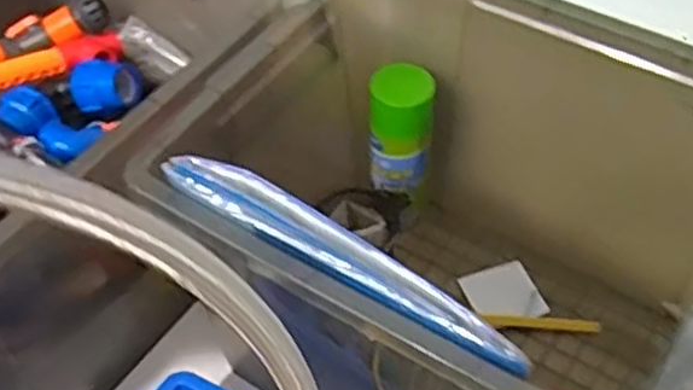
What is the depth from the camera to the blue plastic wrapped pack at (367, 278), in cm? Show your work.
Edge pixels: (169, 157), (531, 366)
Physical size across the view: about 27.9 cm
Size in pixels = sqrt((531 - 169)^2 + (366 - 157)^2) = 418 px
Focal length: about 820 px
Depth = focal length * physical size / size in pixels = 820 * 27.9 / 418 = 54.7 cm
